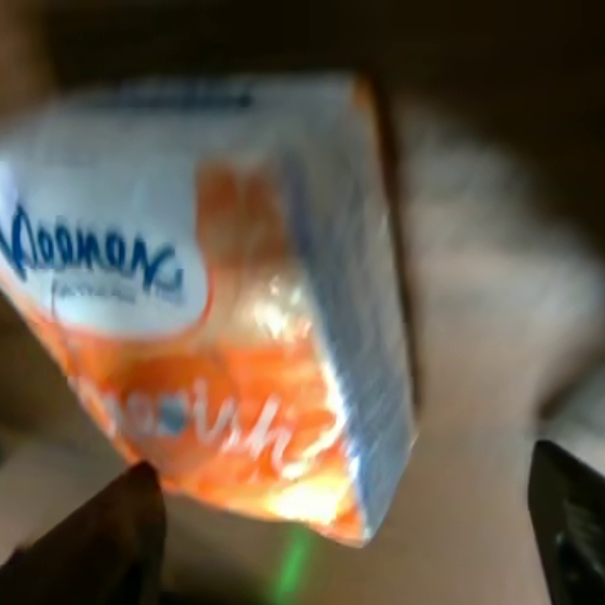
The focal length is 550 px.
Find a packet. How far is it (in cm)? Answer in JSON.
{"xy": [165, 212], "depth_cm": 5.8}
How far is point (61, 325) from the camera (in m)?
0.07
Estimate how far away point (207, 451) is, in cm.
8.4
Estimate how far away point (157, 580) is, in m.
0.09
